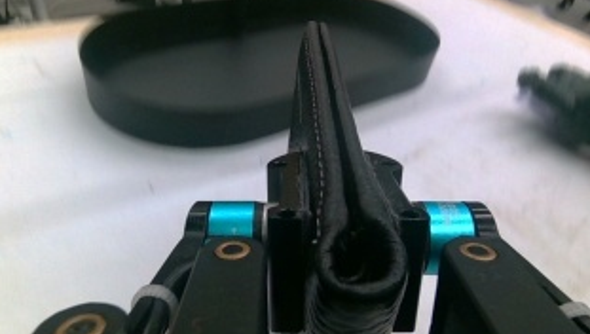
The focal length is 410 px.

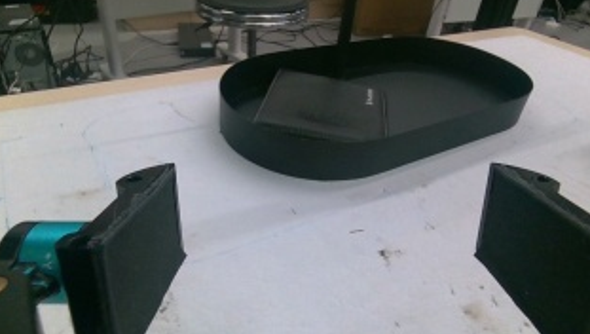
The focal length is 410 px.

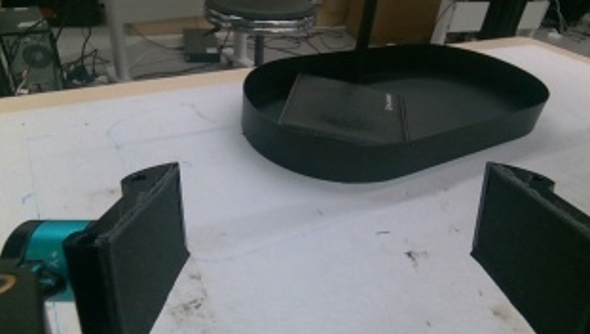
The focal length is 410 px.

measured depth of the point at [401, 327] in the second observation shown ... 0.186 m.
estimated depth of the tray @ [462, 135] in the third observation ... 0.301 m.
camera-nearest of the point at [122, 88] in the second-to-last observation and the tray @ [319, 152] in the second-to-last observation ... The tray @ [319, 152] in the second-to-last observation.
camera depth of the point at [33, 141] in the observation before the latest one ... 0.284 m.
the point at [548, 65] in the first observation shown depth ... 0.426 m.
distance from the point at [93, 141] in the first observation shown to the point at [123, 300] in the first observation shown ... 0.113 m.
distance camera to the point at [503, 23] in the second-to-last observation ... 1.354 m.
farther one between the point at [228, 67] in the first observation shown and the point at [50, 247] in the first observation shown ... The point at [228, 67] in the first observation shown.
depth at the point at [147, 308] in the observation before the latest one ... 0.081 m.
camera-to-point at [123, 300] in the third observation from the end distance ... 0.170 m.
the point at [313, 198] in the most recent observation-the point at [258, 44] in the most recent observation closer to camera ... The point at [313, 198] in the most recent observation.
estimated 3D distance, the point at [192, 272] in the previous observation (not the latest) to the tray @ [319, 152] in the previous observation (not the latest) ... 0.107 m.
